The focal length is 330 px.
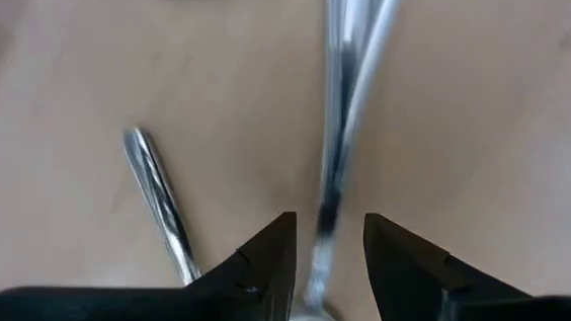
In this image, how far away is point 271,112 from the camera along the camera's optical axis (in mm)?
116

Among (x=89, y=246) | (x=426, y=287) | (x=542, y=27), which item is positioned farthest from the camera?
(x=89, y=246)

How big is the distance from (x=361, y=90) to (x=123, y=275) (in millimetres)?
118

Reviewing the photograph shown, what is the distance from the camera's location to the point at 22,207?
125mm

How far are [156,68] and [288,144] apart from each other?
2.05 inches

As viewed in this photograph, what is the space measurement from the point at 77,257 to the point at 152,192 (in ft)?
0.143

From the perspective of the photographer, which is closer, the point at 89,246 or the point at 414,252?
the point at 414,252

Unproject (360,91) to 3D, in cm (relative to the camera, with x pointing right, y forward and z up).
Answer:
(2.6, 11.4, 2.4)

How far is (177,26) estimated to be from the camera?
0.110 meters

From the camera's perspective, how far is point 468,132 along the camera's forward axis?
11.7cm

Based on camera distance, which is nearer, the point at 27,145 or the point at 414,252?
the point at 414,252

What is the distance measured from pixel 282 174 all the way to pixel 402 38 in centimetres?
6.2

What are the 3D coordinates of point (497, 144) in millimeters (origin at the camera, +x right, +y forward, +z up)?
(78, 119, 6)

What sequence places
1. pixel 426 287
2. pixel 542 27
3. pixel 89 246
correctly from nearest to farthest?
pixel 426 287, pixel 542 27, pixel 89 246

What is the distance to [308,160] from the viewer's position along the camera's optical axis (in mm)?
120

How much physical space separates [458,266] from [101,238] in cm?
12.5

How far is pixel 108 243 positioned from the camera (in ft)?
0.422

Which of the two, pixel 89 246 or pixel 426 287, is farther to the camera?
pixel 89 246

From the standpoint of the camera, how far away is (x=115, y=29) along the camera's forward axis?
0.361 ft

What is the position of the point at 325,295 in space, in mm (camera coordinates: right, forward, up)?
(17, 135, -56)

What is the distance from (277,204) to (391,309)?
0.057m

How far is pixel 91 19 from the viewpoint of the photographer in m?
0.109

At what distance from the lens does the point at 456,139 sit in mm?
118
